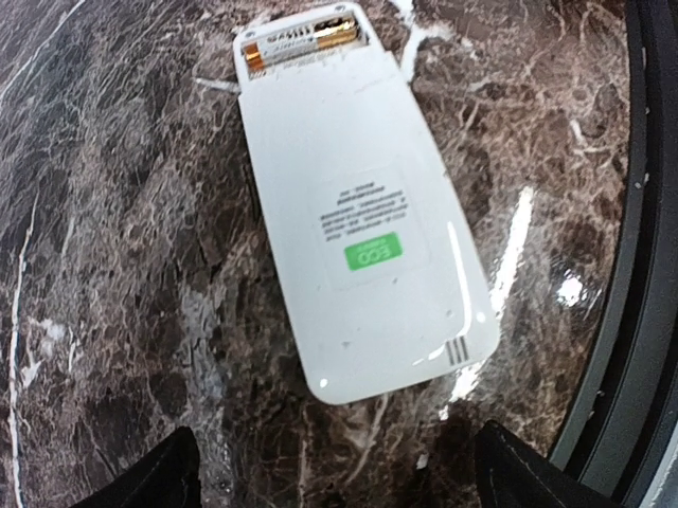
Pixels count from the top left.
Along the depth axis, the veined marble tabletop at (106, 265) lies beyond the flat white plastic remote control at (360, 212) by 2.6 cm.
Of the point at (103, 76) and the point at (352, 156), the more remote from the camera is the point at (103, 76).
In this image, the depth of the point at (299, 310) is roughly 9.6 cm.
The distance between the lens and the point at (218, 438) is 10.8 cm.
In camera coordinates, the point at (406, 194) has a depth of 9.8 cm.
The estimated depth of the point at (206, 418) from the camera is 11.0 cm.
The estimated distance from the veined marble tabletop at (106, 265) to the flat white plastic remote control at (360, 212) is 10.1 cm.
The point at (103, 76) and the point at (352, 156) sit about 14.4 cm from each other.
